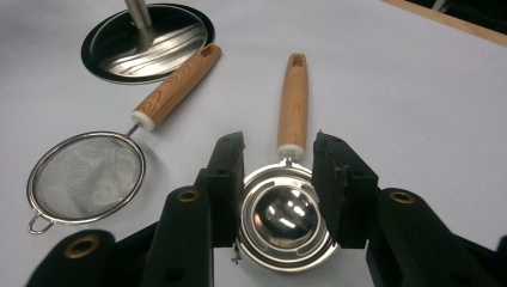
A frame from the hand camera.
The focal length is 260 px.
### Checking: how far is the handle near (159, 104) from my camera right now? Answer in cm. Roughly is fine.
21 centimetres

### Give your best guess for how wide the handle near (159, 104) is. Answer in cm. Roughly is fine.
2 centimetres

